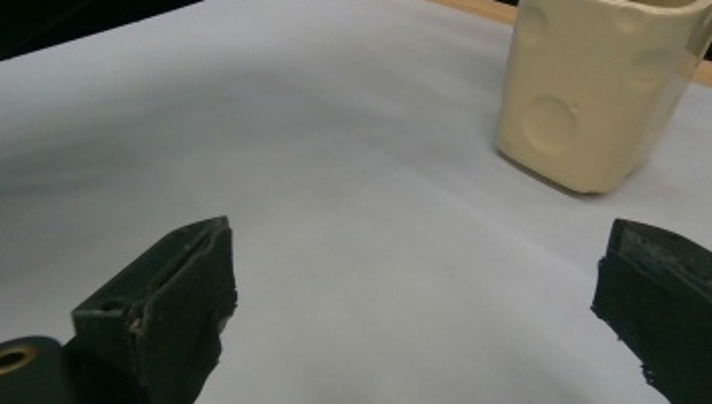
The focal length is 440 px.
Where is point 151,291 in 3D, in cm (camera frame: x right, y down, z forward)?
(-3.0, 1.3, 6.6)

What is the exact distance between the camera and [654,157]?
0.922 feet

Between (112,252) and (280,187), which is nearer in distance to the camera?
(112,252)

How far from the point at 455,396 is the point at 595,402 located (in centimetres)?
5.7

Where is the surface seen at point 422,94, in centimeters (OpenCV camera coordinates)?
(5.3, -8.5, 35.1)

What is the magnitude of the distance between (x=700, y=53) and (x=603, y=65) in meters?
0.059

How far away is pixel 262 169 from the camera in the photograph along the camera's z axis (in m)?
0.292

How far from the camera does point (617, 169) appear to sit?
0.780 ft

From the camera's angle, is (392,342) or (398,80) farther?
(398,80)

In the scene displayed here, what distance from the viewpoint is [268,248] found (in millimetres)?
242

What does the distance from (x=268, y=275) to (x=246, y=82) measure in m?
0.208

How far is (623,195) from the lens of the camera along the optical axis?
0.843 ft

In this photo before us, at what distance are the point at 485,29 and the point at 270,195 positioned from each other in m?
0.292

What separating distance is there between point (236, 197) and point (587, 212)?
8.19 inches

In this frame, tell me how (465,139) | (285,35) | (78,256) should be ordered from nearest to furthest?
(78,256) → (465,139) → (285,35)

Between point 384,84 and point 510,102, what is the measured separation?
133 mm

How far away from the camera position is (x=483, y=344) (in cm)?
19.4

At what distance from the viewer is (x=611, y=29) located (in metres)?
0.193

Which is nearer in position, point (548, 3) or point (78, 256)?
point (548, 3)

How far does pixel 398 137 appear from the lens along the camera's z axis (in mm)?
311

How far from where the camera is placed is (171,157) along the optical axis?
306mm

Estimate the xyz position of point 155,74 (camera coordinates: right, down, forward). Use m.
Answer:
(-0.175, -0.111, 0.393)

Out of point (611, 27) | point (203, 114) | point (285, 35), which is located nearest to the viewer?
point (611, 27)
